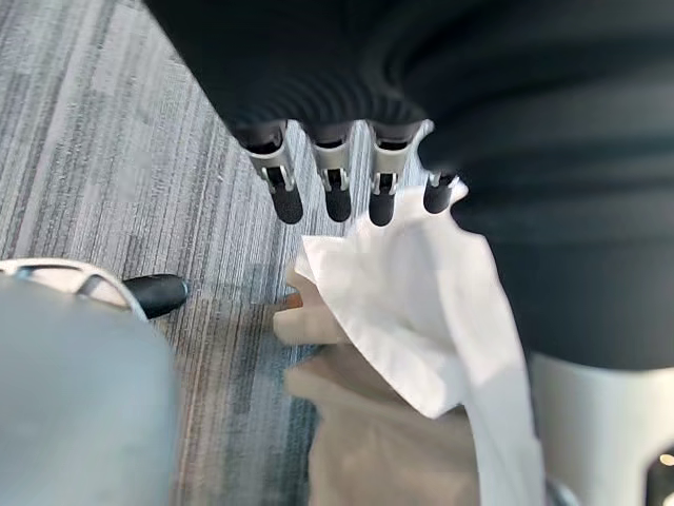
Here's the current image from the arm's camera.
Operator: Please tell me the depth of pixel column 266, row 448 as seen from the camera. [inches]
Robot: I'd estimate 22.6 inches.
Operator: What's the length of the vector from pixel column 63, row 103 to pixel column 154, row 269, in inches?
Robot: Best guess: 12.2 inches.
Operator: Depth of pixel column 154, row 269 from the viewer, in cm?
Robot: Approximately 54.6 centimetres.
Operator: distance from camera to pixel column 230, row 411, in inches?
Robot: About 22.0 inches.
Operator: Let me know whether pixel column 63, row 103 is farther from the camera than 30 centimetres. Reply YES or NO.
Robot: YES
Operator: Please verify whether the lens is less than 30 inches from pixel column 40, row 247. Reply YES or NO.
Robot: YES
